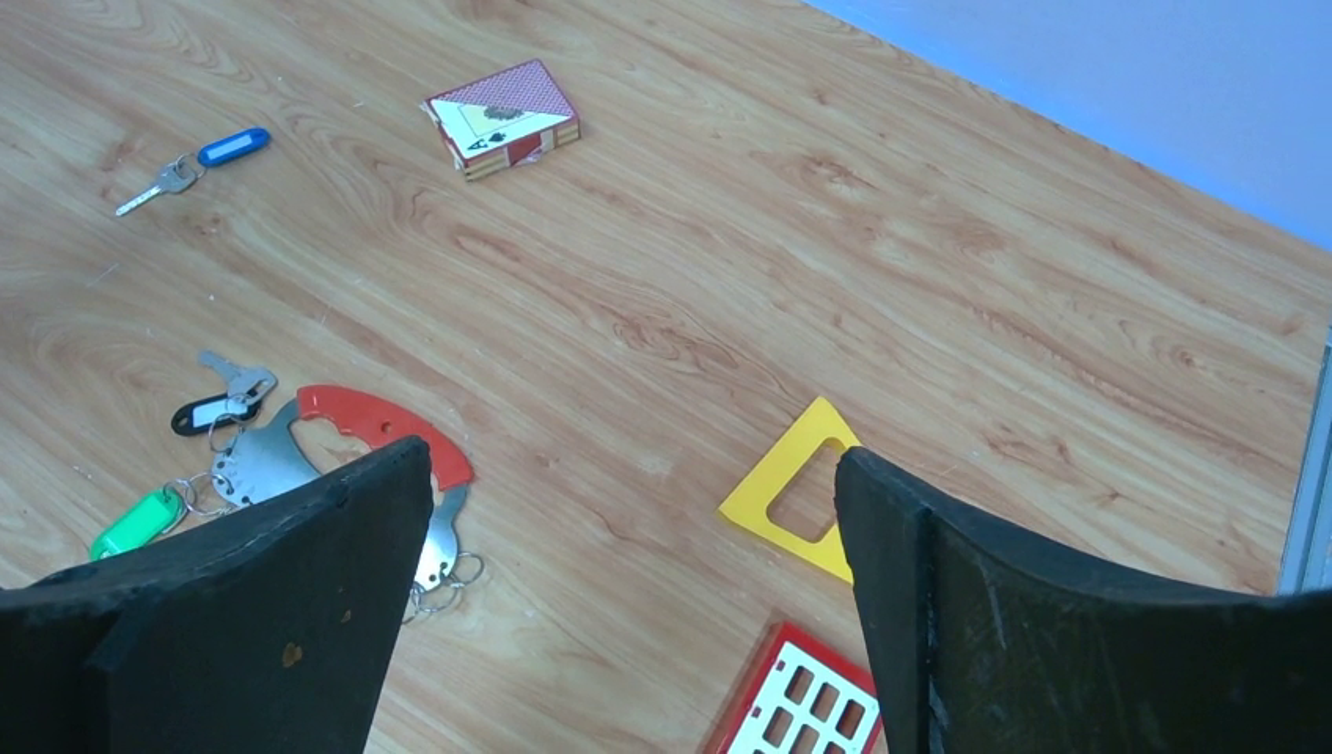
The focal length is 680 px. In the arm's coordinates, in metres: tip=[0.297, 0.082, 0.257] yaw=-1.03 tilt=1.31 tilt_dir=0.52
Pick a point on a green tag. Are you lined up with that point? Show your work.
Green tag: pixel (159, 509)
Spot straight below the gripper: (609, 590)
Offset right in the image ≈ -0.249 m
Offset up in the image ≈ 0.038 m
Image right, in the arm's axes = (cos(yaw), sin(yaw)) = (cos(-1.03), sin(-1.03)) = (0.515, -0.857)
Image up, in the arm's axes = (-sin(yaw), cos(yaw)) = (0.857, 0.515)
Move = offset right · image right + offset up · image up = -0.249 · (0.515, -0.857) + 0.038 · (0.857, 0.515) = (-0.096, 0.233) m
Goal = tip + move = (0.297, 0.082) + (-0.096, 0.233) = (0.201, 0.315) m
Length of the move = √((-0.096)² + 0.233²) = 0.252 m
Lined up (within 0.02 m)? 0.252 ≥ 0.02, so no
